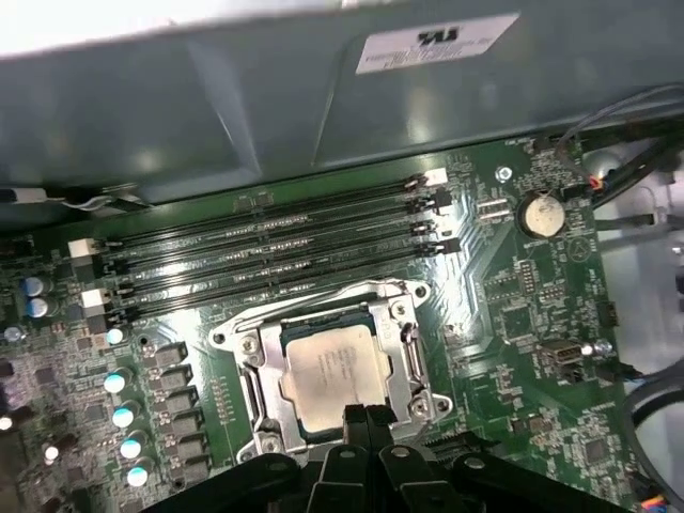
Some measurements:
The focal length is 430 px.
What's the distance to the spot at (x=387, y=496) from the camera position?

0.102 meters

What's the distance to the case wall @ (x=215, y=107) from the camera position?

0.095 meters

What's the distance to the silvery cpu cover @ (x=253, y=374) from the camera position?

0.186 meters

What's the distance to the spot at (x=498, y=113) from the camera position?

0.155 meters

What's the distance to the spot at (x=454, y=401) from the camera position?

0.203 meters

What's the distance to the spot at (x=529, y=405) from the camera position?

0.208 meters

